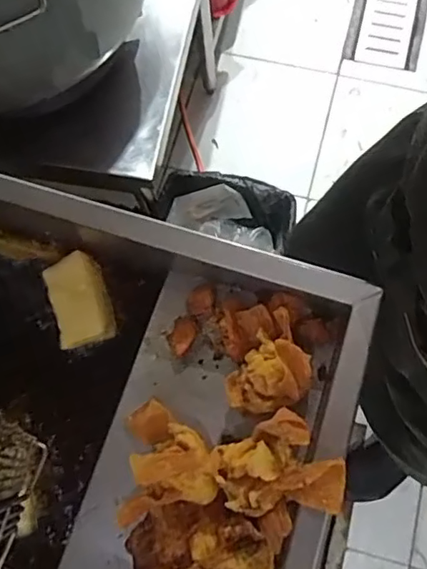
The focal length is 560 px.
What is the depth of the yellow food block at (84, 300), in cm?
65.4
